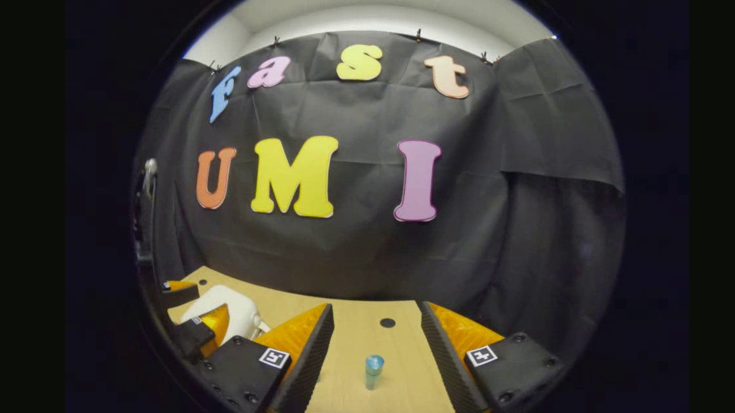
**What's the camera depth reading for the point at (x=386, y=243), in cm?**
The camera is separated from the point at (x=386, y=243) by 70.1 centimeters.

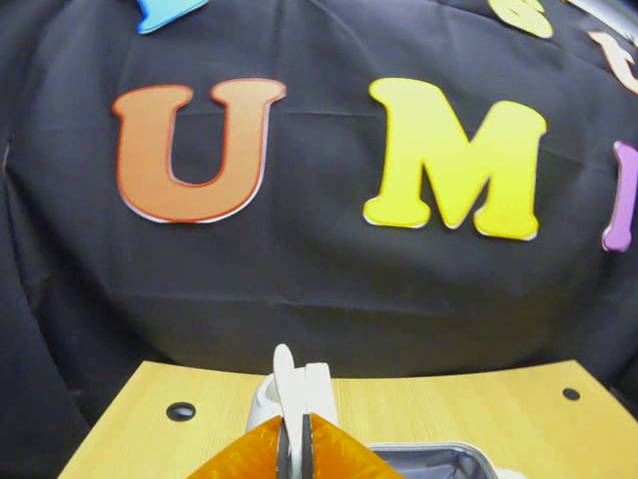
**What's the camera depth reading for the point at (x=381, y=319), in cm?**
The camera is separated from the point at (x=381, y=319) by 55.4 centimeters.

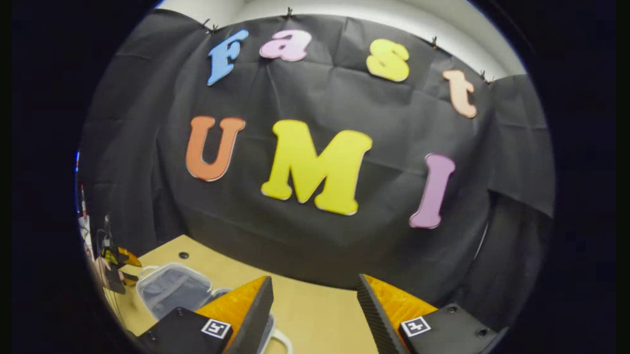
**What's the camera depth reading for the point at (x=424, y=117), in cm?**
The camera is separated from the point at (x=424, y=117) by 65.9 centimeters.

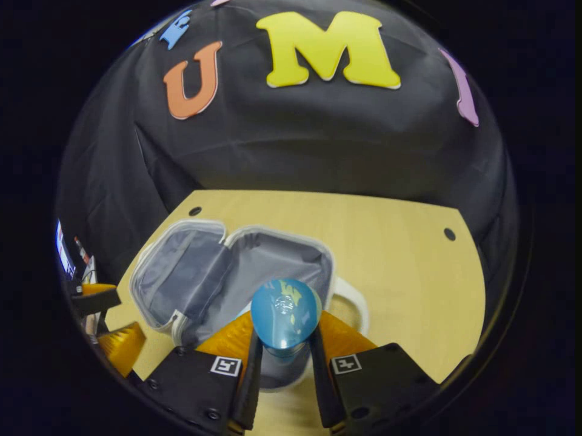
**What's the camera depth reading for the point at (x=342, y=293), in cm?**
The camera is separated from the point at (x=342, y=293) by 26.5 centimeters.

